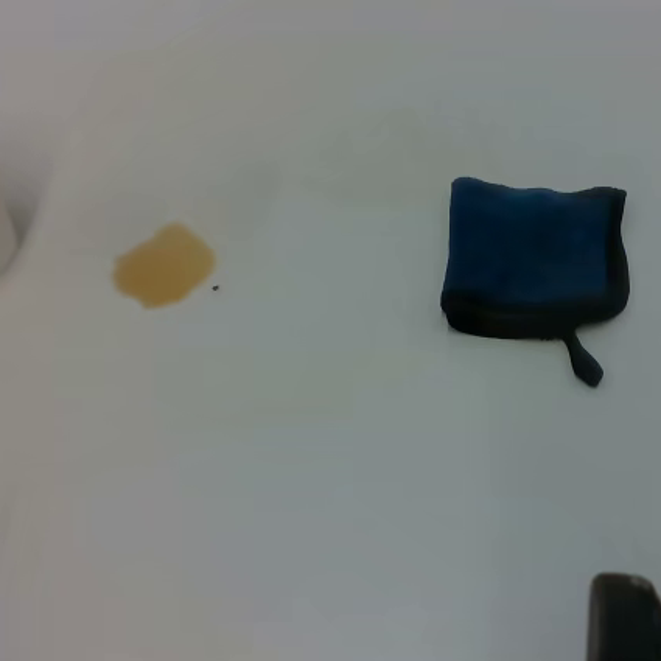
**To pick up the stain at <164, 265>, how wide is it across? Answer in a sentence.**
The stain at <164, 265> is approximately 6.0 cm in width.

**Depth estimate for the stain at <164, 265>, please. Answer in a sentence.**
Along the camera's viewing axis, the stain at <164, 265> is 60.5 cm out.

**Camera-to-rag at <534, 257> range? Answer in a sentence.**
The image puts the rag at <534, 257> at a depth of 58.2 cm.

